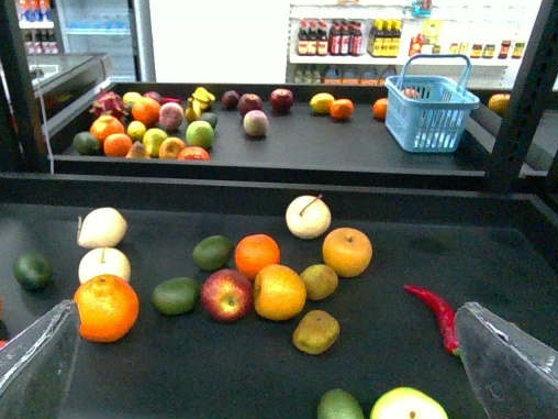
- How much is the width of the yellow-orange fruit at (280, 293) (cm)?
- approx. 8.0cm
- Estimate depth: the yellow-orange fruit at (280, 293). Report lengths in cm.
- approx. 66.8cm
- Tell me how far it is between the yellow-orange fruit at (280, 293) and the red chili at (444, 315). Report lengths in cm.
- approx. 25.5cm
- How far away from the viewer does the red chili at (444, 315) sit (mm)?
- approx. 668mm
